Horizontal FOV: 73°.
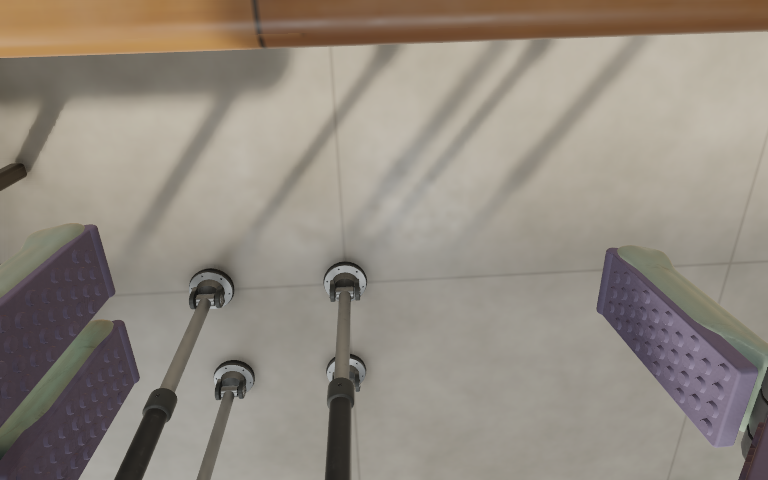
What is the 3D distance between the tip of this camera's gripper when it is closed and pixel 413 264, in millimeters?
1053

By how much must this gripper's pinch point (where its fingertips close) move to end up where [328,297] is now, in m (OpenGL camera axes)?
(-0.123, -0.119, -1.074)

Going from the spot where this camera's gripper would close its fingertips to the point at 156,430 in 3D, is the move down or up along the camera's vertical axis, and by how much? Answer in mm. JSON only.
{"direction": "down", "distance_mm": 272}

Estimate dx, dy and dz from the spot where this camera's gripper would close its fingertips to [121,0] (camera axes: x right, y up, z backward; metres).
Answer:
(-0.111, 0.118, -0.098)

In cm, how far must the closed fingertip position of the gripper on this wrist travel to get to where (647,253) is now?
6.8

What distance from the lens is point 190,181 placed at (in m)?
1.07

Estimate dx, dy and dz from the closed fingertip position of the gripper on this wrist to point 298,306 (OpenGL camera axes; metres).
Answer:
(-0.193, -0.141, -1.079)

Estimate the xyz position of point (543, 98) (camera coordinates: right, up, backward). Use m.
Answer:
(0.316, 0.281, -1.039)

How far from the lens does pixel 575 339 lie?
129.7 centimetres

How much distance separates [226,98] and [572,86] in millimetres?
675

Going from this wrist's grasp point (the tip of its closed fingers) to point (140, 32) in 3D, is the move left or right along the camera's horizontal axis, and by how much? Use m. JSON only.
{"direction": "left", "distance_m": 0.106}

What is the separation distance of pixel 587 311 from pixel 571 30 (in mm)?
1122

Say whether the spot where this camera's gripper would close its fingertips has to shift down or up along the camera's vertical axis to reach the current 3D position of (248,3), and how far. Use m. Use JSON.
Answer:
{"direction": "up", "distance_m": 0.119}

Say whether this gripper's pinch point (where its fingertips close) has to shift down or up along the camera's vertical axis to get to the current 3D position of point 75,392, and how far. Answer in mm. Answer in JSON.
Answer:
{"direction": "down", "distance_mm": 19}

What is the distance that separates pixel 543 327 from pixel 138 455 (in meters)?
0.92

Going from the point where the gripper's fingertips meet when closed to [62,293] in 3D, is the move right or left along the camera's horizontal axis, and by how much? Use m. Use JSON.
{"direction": "left", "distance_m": 0.059}

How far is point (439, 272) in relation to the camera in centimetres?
119.4

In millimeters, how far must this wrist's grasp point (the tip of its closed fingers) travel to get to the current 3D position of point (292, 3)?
161

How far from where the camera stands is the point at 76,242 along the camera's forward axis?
0.11 meters

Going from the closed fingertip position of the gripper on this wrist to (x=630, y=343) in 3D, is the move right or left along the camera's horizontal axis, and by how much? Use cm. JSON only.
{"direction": "right", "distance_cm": 6.2}
